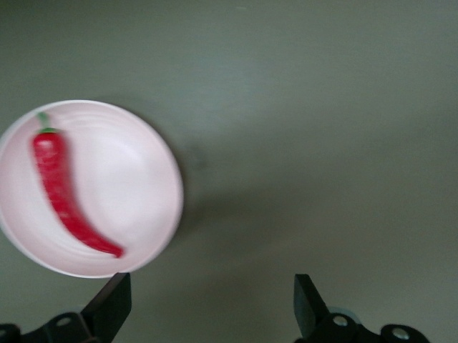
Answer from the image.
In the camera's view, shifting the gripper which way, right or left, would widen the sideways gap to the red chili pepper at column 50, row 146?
right

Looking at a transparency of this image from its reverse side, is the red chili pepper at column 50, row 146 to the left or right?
right

